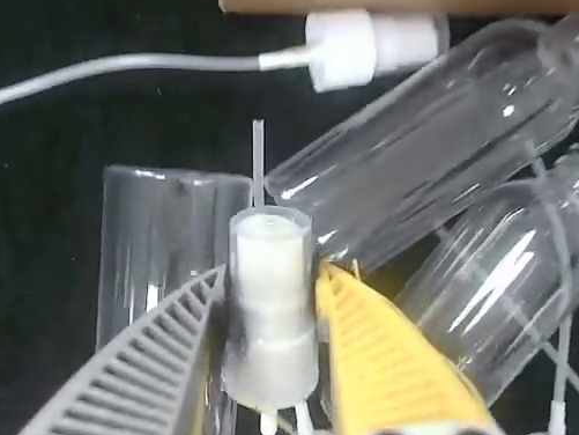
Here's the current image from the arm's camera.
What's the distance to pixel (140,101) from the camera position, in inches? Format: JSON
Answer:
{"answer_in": 7}
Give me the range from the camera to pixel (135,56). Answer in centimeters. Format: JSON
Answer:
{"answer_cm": 19}
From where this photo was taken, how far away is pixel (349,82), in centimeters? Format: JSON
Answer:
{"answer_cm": 17}
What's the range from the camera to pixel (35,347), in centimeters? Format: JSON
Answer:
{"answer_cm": 19}
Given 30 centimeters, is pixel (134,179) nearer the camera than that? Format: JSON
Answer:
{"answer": true}
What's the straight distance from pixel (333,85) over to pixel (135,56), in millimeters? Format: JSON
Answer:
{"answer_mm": 71}
